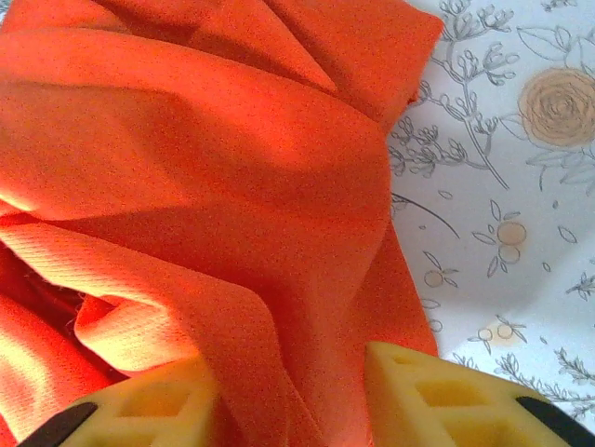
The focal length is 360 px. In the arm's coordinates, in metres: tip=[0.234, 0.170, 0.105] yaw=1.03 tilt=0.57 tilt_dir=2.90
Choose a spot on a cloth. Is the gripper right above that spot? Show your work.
Cloth: at (195, 172)
Where the gripper would land: (304, 361)
Gap right in the picture: about -0.036 m
Gap up in the picture: about 0.054 m
Picture right, in the arm's axes = (cos(yaw), sin(yaw)) = (cos(1.03), sin(1.03)) = (0.515, 0.857)
Picture up, in the arm's axes = (-sin(yaw), cos(yaw)) = (-0.857, 0.515)
Move = gap right * picture right + gap up * picture up = -0.036 * (0.515, 0.857) + 0.054 * (-0.857, 0.515) = (-0.065, -0.003) m
Goal = tip + move = (0.234, 0.170) + (-0.065, -0.003) = (0.169, 0.167) m
Distance to move = sqrt((-0.065)^2 + (-0.003)^2) = 0.065 m
Lined up (within 0.02 m)? 0.065 >= 0.02, so no
